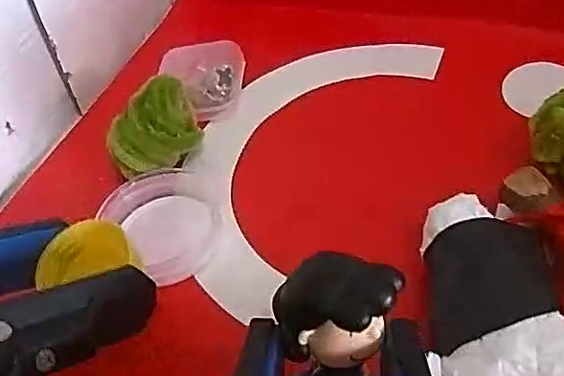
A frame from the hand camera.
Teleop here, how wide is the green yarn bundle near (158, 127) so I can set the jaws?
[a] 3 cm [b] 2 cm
[a] 3 cm

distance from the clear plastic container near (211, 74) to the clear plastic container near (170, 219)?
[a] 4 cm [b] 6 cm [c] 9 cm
[b] 6 cm

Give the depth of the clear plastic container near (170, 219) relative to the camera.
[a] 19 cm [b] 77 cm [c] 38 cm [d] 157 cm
[a] 19 cm

